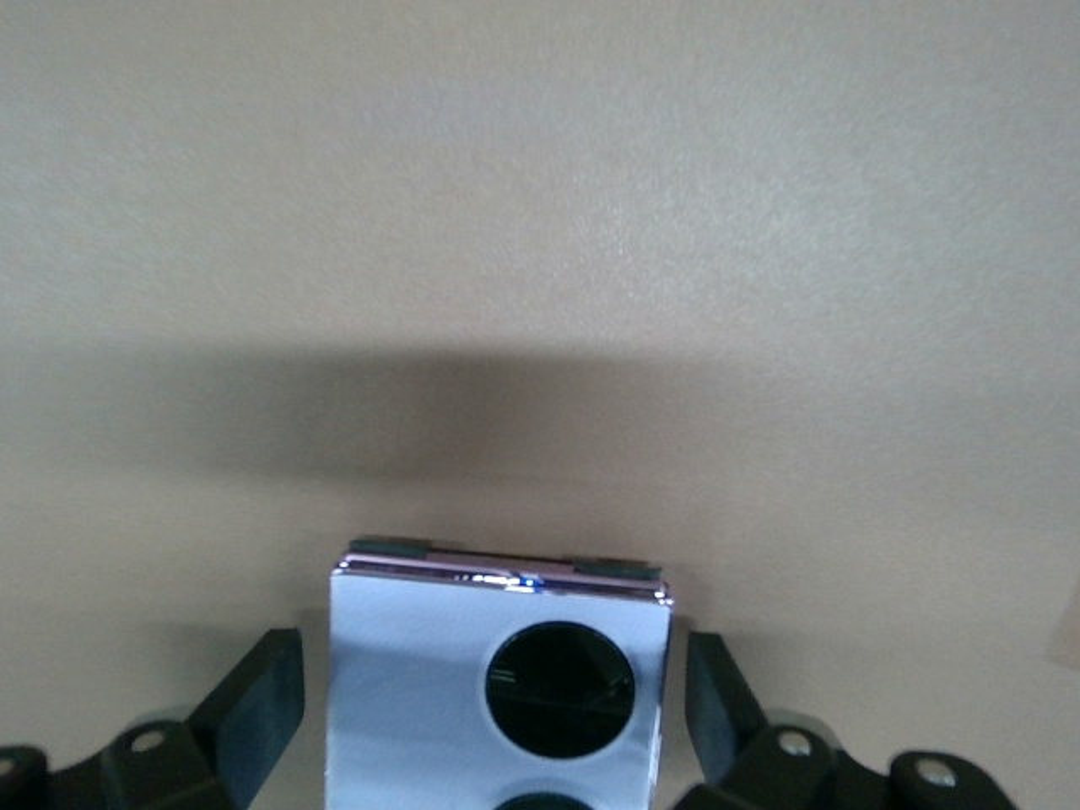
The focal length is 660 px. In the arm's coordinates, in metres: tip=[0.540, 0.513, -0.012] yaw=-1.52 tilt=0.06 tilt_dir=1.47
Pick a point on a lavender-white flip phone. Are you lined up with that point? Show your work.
Lavender-white flip phone: at (424, 677)
Going straight down, the gripper lands at: (501, 645)
Offset right in the picture ≈ -0.014 m
Offset up in the picture ≈ 0.006 m, ignoring height (the point only appears below the landing spot because of the viewpoint)
Picture right, in the arm's axes = (cos(yaw), sin(yaw)) = (cos(-1.52), sin(-1.52)) = (0.051, -0.999)
Picture up, in the arm's axes = (-sin(yaw), cos(yaw)) = (0.999, 0.051)
Move = offset right * picture right + offset up * picture up = -0.014 * (0.051, -0.999) + 0.006 * (0.999, 0.051) = (0.005, 0.014) m
New position = tip + move = (0.540, 0.513) + (0.005, 0.014) = (0.545, 0.527) m
Distance to move = sqrt(0.005^2 + 0.014^2) = 0.015 m
Lined up (within 0.02 m)? 0.015 < 0.02, so yes
